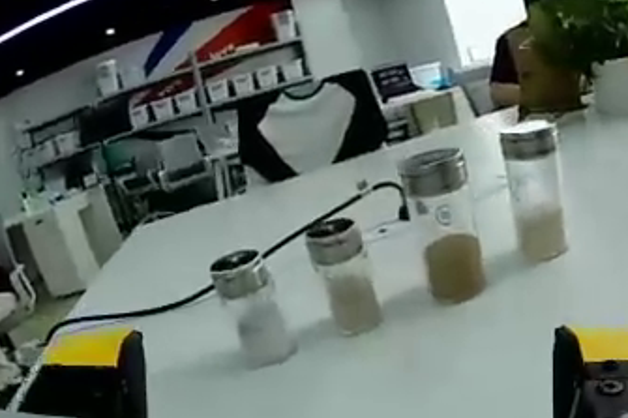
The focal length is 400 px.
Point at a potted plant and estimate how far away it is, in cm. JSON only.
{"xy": [595, 21], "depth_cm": 74.1}
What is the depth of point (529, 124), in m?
0.34
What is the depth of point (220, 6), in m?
4.88
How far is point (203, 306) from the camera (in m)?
0.42
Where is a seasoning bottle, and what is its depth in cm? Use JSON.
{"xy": [433, 173], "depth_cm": 29.7}
